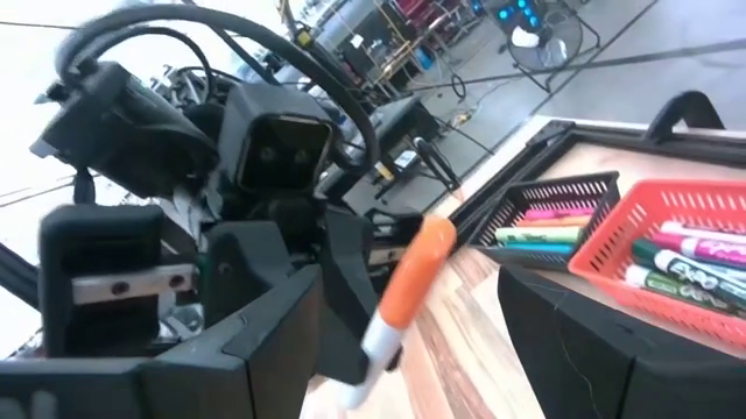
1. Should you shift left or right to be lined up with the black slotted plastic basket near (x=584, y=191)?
right
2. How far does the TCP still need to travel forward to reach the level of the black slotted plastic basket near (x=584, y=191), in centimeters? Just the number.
30.5
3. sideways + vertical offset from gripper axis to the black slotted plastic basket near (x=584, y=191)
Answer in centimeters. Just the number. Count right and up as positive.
[22.3, -7.1]
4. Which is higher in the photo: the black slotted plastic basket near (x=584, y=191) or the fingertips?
the black slotted plastic basket near (x=584, y=191)
